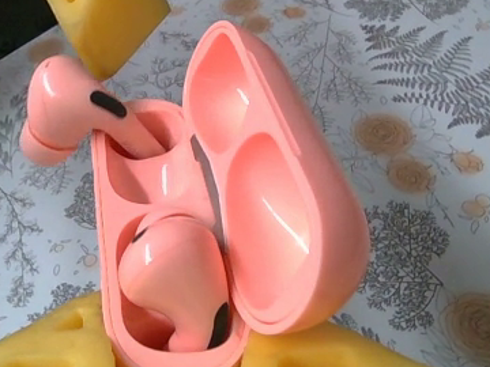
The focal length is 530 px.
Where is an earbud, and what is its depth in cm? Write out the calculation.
Position in the image: (172, 267)
Edges: (126, 295), (225, 275)
Apparent span = √((225 − 126)² + (295 − 275)²) = 101 px
Physical span ≈ 1.4 cm
Distance = focal length × physical span ÷ apparent span = 530 × 1.4 ÷ 101 = 7.3 cm
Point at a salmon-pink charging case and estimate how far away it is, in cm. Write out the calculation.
Position in the image: (248, 165)
Edges: (103, 314), (319, 129)
Apparent span = √((319 − 103)² + (314 − 129)²) = 284 px
Physical span ≈ 4.1 cm
Distance = focal length × physical span ÷ apparent span = 530 × 4.1 ÷ 284 = 7.7 cm
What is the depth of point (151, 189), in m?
0.099
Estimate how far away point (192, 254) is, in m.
0.072
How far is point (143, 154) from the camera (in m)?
0.107
